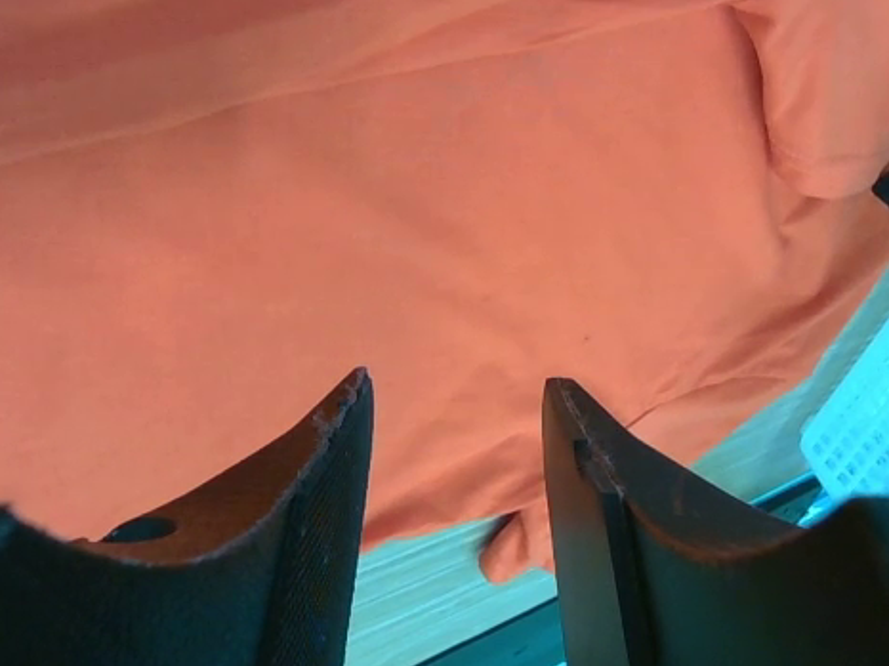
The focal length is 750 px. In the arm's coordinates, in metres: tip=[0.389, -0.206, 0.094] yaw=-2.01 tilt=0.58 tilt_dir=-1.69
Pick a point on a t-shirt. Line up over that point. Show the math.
T-shirt: pixel (250, 113)
Spot straight below the gripper: (310, 198)
Error right in the image ≈ -0.011 m
Error up in the image ≈ 0.028 m
Image right, in the arm's axes = (cos(yaw), sin(yaw)) = (cos(-2.01), sin(-2.01)) = (-0.425, -0.905)
Image up, in the arm's axes = (-sin(yaw), cos(yaw)) = (0.905, -0.425)
Move = error right × image right + error up × image up = -0.011 × (-0.425, -0.905) + 0.028 × (0.905, -0.425) = (0.030, -0.002) m
New position = tip + move = (0.389, -0.206) + (0.030, -0.002) = (0.419, -0.208) m
Distance to move = √(0.030² + (-0.002)²) = 0.030 m
Lined up before the move (within 0.02 m)? 0.030 ≥ 0.02, so no
